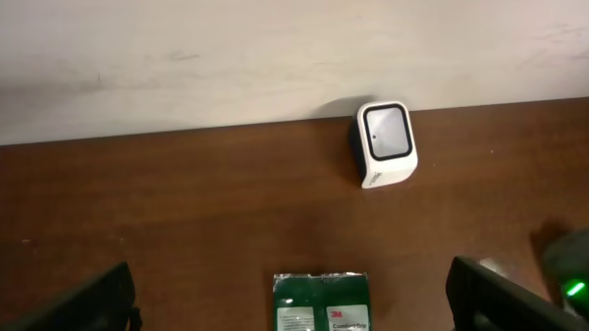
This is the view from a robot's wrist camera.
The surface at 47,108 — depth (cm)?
43.2 centimetres
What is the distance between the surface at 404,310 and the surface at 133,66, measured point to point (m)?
0.500 metres
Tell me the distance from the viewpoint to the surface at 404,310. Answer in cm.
47.0 centimetres
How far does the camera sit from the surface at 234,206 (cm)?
50.0 centimetres
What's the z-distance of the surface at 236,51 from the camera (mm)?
394 millimetres
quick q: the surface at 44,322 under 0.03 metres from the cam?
no
